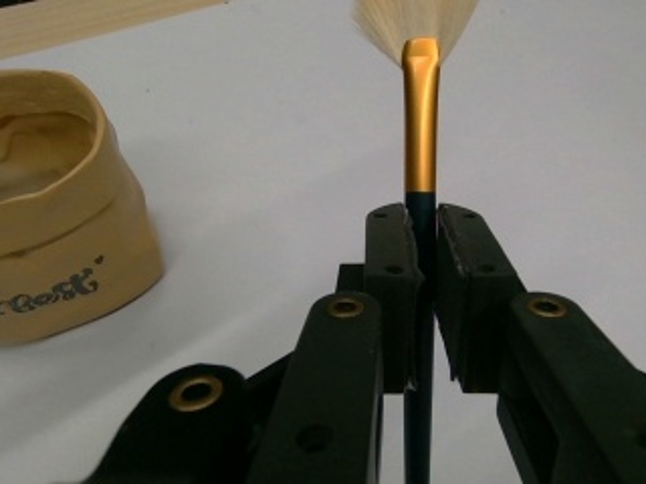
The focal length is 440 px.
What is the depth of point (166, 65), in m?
0.277
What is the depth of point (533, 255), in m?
0.227
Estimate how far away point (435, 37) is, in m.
0.091
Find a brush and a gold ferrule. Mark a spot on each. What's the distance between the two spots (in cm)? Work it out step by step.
Brush: pixel (414, 27), depth ≈ 9.1 cm
Gold ferrule: pixel (418, 57), depth ≈ 8.9 cm
Gap in the image plane ≈ 0.8 cm
Depth gap = 9.1 − 8.9 = 0.2 cm
Total distance = √(gap in the image plane² + depth gap²) = √(0.8² + 0.2²) = 0.8 cm
